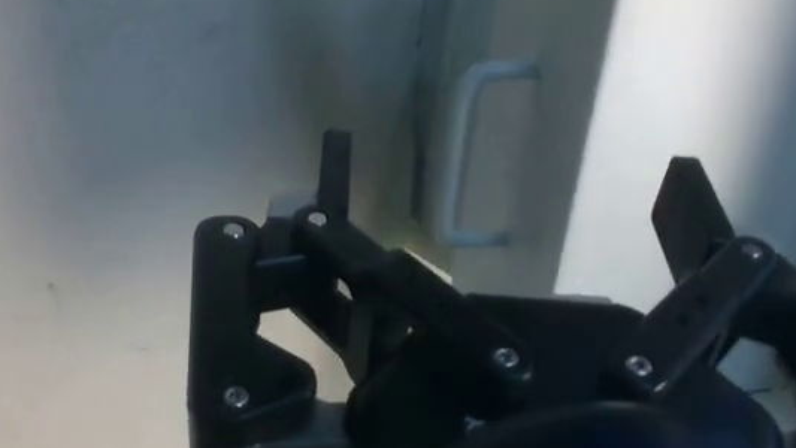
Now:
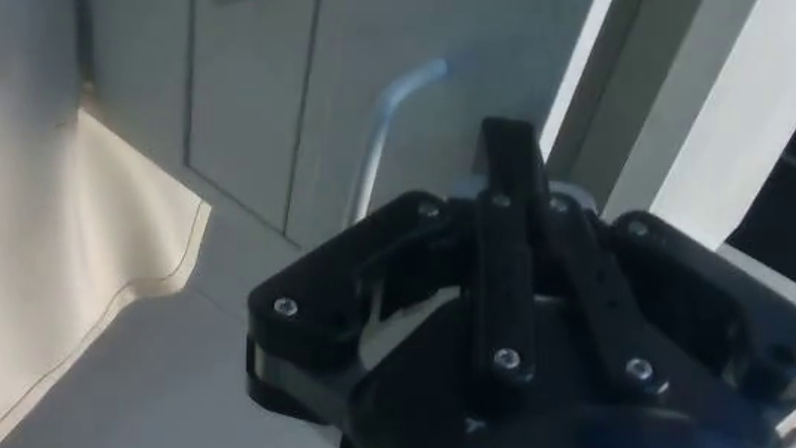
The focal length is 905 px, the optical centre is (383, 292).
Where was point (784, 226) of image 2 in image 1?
out of view
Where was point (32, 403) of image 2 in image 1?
out of view
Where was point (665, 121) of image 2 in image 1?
out of view
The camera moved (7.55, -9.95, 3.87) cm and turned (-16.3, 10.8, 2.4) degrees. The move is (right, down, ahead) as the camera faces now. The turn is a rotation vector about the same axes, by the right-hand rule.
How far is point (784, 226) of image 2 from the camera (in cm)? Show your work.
In image 1: out of view, so can't triangulate
Depth: about 235.3 cm
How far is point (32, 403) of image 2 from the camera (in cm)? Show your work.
In image 1: out of view, so can't triangulate
Depth: about 69.1 cm
